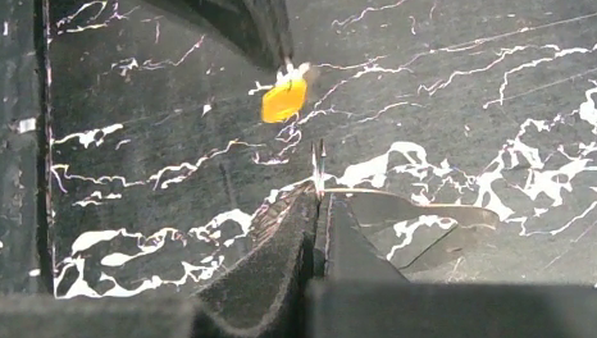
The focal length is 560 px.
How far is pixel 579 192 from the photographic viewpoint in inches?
11.38

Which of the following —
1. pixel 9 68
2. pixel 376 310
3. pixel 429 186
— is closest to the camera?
pixel 376 310

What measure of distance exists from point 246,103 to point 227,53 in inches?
1.50

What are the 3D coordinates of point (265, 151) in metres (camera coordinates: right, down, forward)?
(-0.018, -0.010, 0.325)

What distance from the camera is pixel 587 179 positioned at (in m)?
0.291

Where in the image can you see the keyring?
(420, 208)

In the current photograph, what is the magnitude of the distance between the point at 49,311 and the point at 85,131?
0.335 m

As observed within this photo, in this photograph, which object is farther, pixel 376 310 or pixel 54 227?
pixel 54 227

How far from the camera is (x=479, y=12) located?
0.335 m

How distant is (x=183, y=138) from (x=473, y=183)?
170mm

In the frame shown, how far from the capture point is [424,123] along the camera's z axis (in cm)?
31.6

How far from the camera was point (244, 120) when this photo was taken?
33.4 centimetres

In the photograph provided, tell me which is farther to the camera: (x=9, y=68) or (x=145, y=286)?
(x=9, y=68)

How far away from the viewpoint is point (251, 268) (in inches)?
3.73

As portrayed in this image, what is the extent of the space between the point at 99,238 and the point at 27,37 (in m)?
0.155

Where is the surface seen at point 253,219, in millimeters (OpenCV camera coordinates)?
(-24, 28, 313)

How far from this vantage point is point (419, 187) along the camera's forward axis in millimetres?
304

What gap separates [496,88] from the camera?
1.038ft
